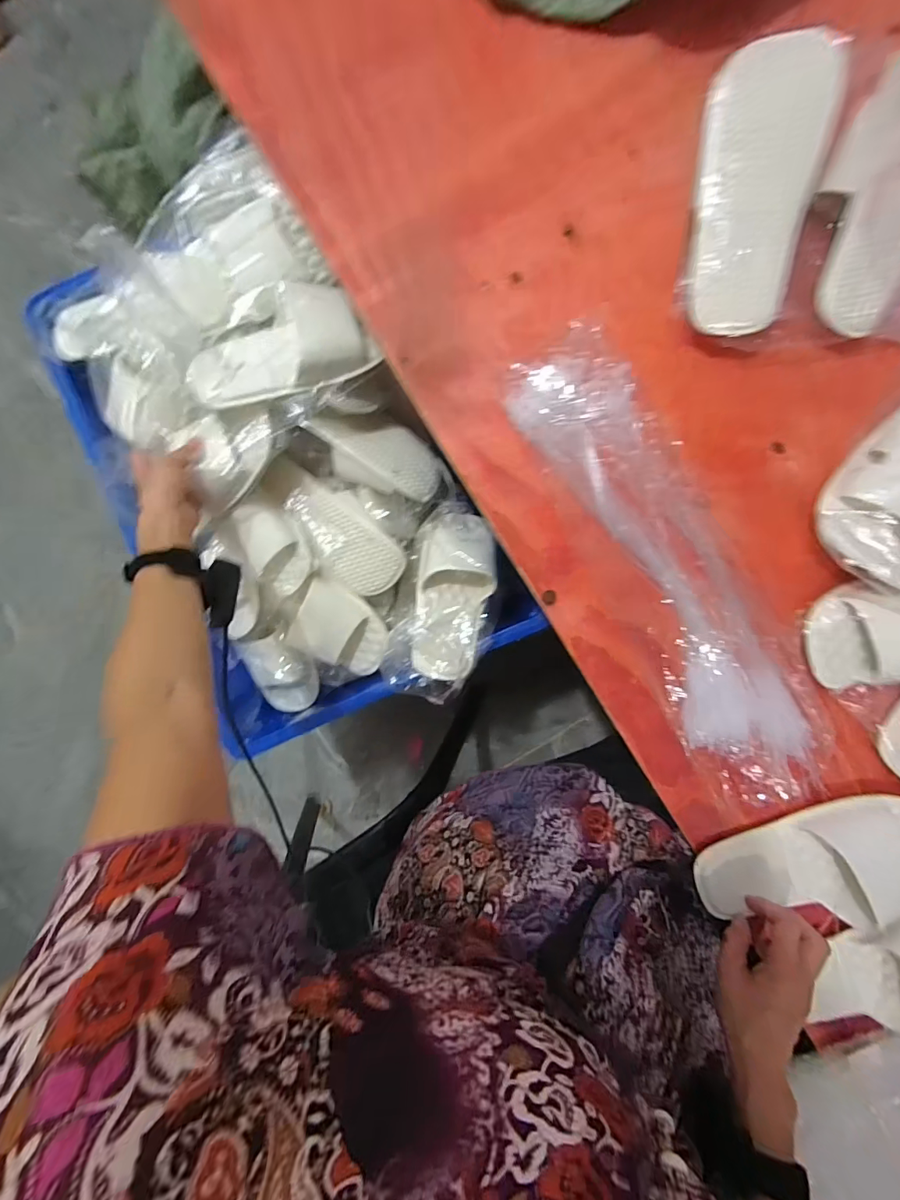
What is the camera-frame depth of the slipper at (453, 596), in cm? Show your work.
Opposite edges: (461, 512), (448, 682)
Real size across the line of sight ≈ 21.8 cm
Size in the image = √((461 − 448)² + (682 − 512)²) = 170 px
Focal length ≈ 470 px
Depth = focal length × real size ÷ size in the image = 470 × 21.8 ÷ 170 = 60.3 cm
